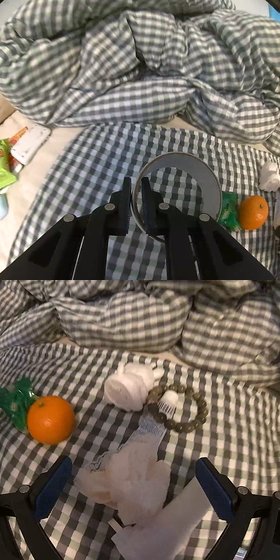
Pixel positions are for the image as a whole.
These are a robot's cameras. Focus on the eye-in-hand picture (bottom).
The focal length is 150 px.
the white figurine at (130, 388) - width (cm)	4.5
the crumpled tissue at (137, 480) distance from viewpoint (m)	0.104
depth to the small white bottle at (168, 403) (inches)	6.8
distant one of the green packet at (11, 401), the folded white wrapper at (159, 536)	green packet
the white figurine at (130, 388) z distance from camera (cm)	15.5
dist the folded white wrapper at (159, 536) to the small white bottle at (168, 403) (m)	0.137
